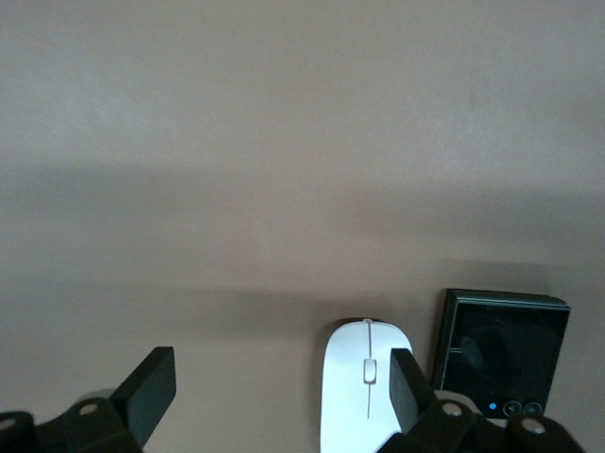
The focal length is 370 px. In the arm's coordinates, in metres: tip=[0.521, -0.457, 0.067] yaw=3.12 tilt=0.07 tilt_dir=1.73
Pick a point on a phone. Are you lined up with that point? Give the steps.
Phone: at (501, 353)
Spot straight below the gripper: (288, 309)
Offset right in the image ≈ 0.135 m
Offset up in the image ≈ -0.028 m
Image right, in the arm's axes = (cos(yaw), sin(yaw)) = (cos(3.12), sin(3.12)) = (-1.000, 0.022)
Image up, in the arm's axes = (-sin(yaw), cos(yaw)) = (-0.022, -1.000)
Move = offset right · image right + offset up · image up = 0.135 · (-1.000, 0.022) + (-0.028) · (-0.022, -1.000) = (-0.134, 0.031) m
Target = tip + move = (0.521, -0.457) + (-0.134, 0.031) = (0.387, -0.426) m
Length of the move = √((-0.134)² + 0.031²) = 0.138 m
Lined up (within 0.02 m)? 0.138 ≥ 0.02, so no
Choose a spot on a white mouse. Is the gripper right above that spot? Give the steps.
White mouse: at (358, 392)
Spot straight below the gripper: (288, 309)
Offset right in the image ≈ 0.043 m
Offset up in the image ≈ -0.046 m
Image right, in the arm's axes = (cos(yaw), sin(yaw)) = (cos(3.12), sin(3.12)) = (-1.000, 0.022)
Image up, in the arm's axes = (-sin(yaw), cos(yaw)) = (-0.022, -1.000)
Move = offset right · image right + offset up · image up = 0.043 · (-1.000, 0.022) + (-0.046) · (-0.022, -1.000) = (-0.042, 0.047) m
Target = tip + move = (0.521, -0.457) + (-0.042, 0.047) = (0.479, -0.410) m
Length of the move = √((-0.042)² + 0.047²) = 0.063 m
Lined up (within 0.02 m)? 0.063 ≥ 0.02, so no
